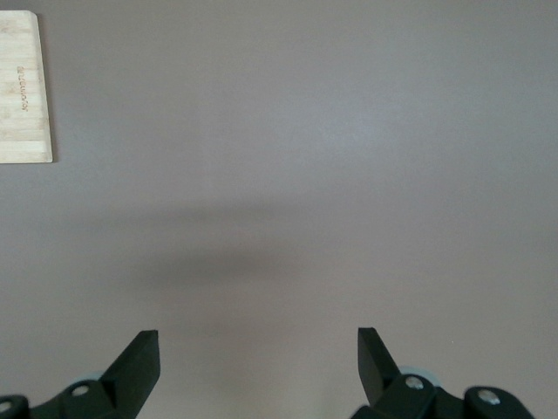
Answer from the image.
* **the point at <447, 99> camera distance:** 547 mm
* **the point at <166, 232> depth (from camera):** 592 mm
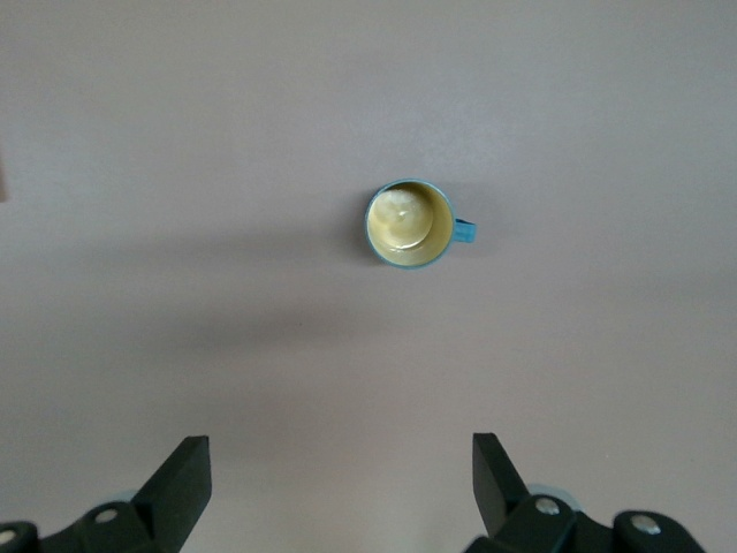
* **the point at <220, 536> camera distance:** 570 mm
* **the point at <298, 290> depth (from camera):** 507 mm
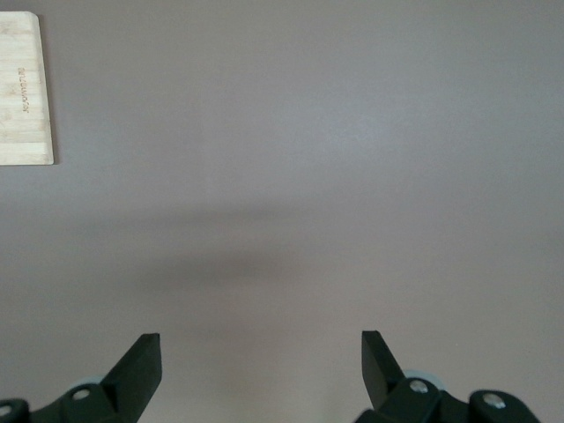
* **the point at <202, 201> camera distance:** 584 mm
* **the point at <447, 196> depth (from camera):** 572 mm
